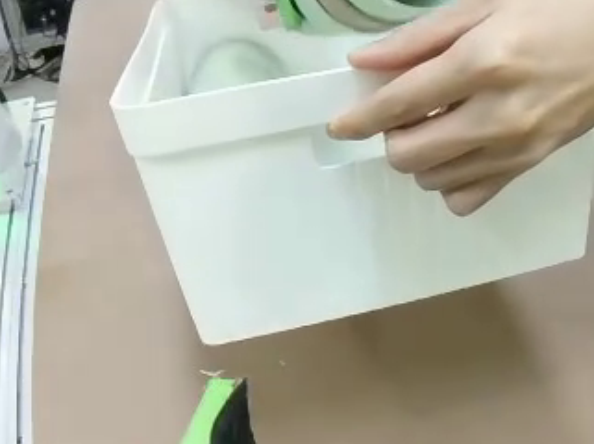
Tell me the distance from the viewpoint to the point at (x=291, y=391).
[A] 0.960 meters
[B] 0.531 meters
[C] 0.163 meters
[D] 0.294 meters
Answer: B
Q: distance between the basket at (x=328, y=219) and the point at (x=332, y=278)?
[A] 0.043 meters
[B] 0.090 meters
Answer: A
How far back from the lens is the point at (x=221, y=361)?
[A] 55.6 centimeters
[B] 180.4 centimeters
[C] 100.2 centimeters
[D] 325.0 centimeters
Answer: A
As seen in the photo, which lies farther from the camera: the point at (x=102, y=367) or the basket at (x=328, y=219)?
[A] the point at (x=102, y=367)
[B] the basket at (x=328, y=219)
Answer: A
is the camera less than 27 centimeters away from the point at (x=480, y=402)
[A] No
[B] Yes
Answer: A
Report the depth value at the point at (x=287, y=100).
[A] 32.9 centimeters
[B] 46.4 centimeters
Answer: A
